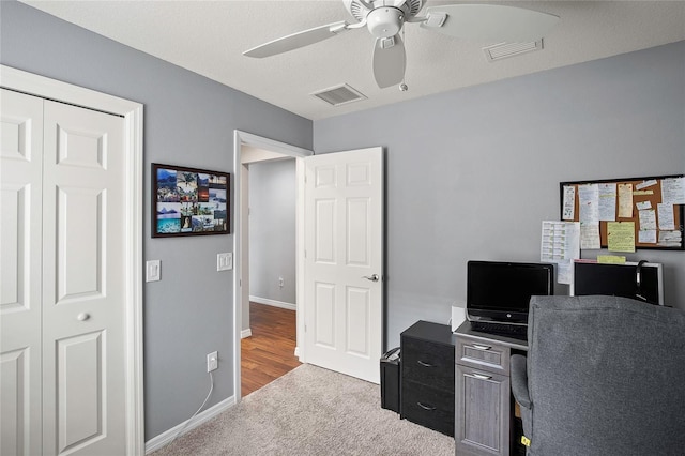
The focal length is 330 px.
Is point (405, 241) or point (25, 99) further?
point (405, 241)

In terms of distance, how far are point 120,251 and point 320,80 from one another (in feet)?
5.93

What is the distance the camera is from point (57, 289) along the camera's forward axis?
1.76 m

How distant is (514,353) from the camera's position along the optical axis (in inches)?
79.7

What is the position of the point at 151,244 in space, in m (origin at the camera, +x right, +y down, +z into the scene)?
(-1.24, 0.11, 2.12)

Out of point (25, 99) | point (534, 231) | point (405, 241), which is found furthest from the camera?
point (405, 241)

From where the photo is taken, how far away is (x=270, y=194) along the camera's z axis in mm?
5617

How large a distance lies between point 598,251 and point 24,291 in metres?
3.37

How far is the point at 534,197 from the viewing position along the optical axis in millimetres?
2412

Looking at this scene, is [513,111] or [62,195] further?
[513,111]

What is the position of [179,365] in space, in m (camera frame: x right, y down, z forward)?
(-1.14, 0.96, 2.29)

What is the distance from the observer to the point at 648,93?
81.3 inches

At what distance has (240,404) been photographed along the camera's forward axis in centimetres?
267

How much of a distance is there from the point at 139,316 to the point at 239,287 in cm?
78

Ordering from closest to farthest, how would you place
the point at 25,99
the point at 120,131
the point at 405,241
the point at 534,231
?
1. the point at 25,99
2. the point at 120,131
3. the point at 534,231
4. the point at 405,241

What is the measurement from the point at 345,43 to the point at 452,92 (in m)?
1.17

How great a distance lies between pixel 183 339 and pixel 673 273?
3.20 metres

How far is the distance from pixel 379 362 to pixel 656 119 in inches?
102

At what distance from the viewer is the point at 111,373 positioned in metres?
1.96

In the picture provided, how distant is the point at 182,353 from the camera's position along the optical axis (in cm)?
230

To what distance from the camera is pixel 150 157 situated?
212cm

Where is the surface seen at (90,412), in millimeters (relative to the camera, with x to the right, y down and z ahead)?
(-1442, 1056, 1875)
